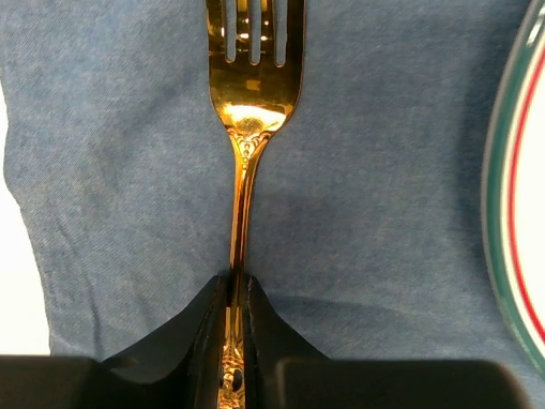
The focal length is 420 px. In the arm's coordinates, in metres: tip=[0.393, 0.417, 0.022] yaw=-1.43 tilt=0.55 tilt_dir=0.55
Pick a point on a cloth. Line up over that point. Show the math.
Cloth: at (366, 258)
Spot straight below the gripper: (234, 287)
Offset right in the image ≈ 0.044 m
Offset up in the image ≈ 0.017 m
Image right, in the arm's axes = (cos(yaw), sin(yaw)) = (cos(-1.43), sin(-1.43)) = (0.140, -0.990)
Image up, in the arm's axes = (-sin(yaw), cos(yaw)) = (0.990, 0.140)
Move = offset right * image right + offset up * image up = 0.044 * (0.140, -0.990) + 0.017 * (0.990, 0.140) = (0.023, -0.041) m
New position = tip + move = (0.393, 0.417) + (0.023, -0.041) = (0.416, 0.376) m
Length of the move = sqrt(0.023^2 + (-0.041)^2) = 0.047 m
Already lined up (within 0.02 m)? 0.047 >= 0.02, so no
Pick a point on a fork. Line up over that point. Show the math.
Fork: at (255, 94)
Spot straight below the gripper: (234, 287)
Offset right in the image ≈ 0.009 m
Offset up in the image ≈ 0.065 m
Image right, in the arm's axes = (cos(yaw), sin(yaw)) = (cos(-1.43), sin(-1.43)) = (0.140, -0.990)
Image up, in the arm's axes = (-sin(yaw), cos(yaw)) = (0.990, 0.140)
Move = offset right * image right + offset up * image up = 0.009 * (0.140, -0.990) + 0.065 * (0.990, 0.140) = (0.066, 0.000) m
New position = tip + move = (0.393, 0.417) + (0.066, 0.000) = (0.459, 0.417) m
Length of the move = sqrt(0.066^2 + 0.000^2) = 0.066 m
Already lined up (within 0.02 m)? 0.066 >= 0.02, so no
